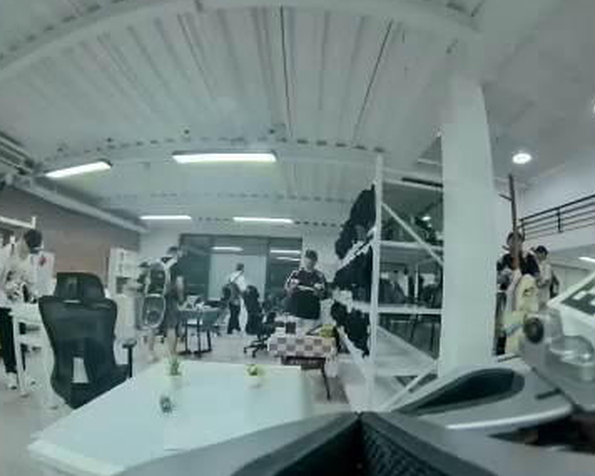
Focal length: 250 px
Tell me the distance from the camera to the spot at pixel 400,455. Measure in m.
0.06 meters

Tell me the distance from the camera to the spot at pixel 448,179. Measure in m.
1.45 meters

Tell me the distance from the camera to the spot at pixel 358,117. Measure in m.
2.61 meters

